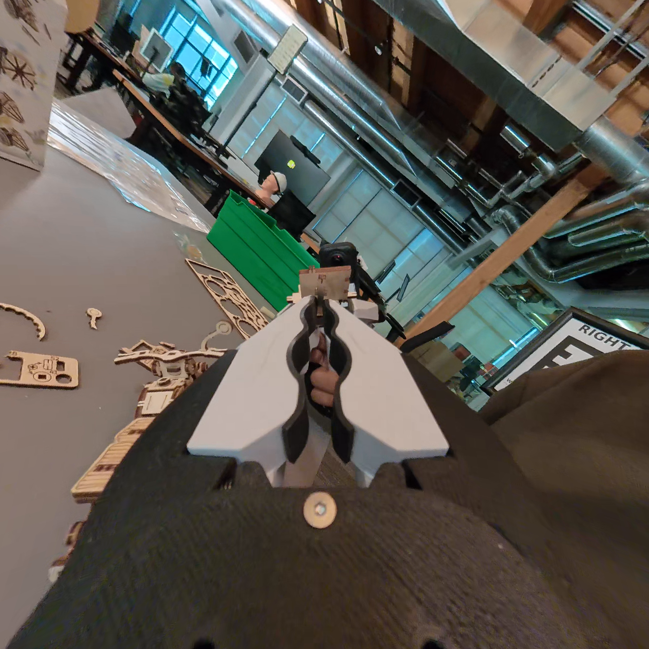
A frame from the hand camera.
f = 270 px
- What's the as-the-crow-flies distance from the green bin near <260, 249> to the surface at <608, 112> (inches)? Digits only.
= 137.2
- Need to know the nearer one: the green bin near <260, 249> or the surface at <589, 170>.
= green bin near <260, 249>
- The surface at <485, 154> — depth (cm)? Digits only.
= 378.4
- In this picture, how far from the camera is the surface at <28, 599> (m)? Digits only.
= 0.096
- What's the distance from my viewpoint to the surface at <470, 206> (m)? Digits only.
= 4.727
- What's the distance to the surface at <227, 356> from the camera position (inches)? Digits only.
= 3.6
